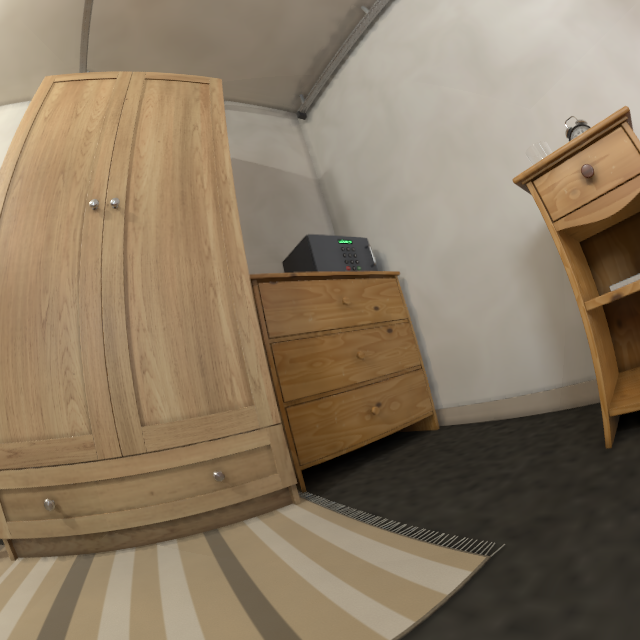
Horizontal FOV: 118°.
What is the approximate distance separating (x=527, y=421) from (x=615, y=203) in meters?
0.855

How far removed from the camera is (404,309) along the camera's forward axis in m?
1.497

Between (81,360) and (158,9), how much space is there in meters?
2.054

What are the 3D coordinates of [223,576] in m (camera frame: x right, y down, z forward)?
(-0.199, 0.530, 0.469)

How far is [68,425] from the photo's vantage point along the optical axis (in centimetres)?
60.4

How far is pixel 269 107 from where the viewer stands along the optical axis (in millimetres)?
2174

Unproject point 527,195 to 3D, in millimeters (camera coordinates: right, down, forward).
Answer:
(804, -482, 956)

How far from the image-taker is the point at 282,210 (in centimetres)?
189.6

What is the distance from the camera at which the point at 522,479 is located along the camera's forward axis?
57.2 cm

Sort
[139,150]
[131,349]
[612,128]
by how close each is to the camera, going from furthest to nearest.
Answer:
[139,150] > [131,349] > [612,128]

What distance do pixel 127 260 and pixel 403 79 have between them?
1.647 m

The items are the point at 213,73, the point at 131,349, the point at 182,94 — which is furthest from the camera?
the point at 213,73

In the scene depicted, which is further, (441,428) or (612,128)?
(441,428)

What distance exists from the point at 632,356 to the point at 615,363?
7.6 cm

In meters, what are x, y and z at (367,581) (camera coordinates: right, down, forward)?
(0.080, 0.443, 0.394)

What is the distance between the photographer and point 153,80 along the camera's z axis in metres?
1.042

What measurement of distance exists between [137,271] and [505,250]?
1332 millimetres

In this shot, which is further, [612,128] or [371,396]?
[371,396]

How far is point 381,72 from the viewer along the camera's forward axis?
57.02 inches

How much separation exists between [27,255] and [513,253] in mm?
1715

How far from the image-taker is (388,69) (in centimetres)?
139.9

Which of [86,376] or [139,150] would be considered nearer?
[86,376]

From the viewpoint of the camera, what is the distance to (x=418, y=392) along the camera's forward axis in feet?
4.534
